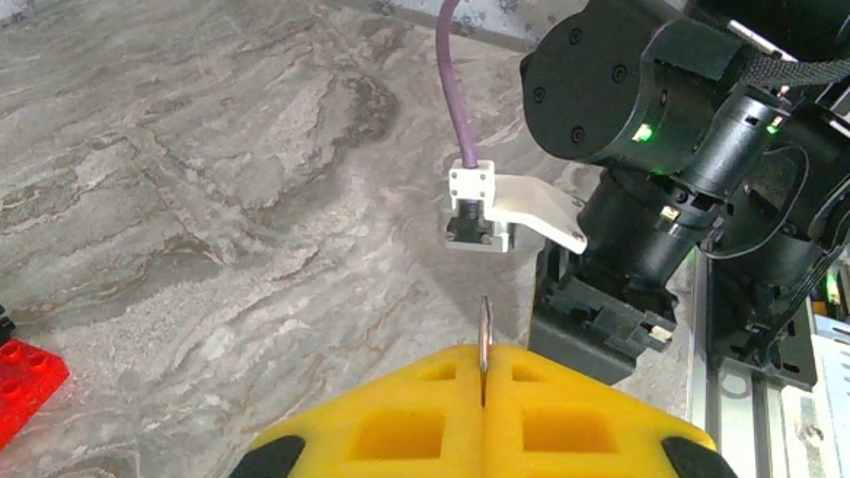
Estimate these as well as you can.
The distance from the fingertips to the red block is 327 millimeters.
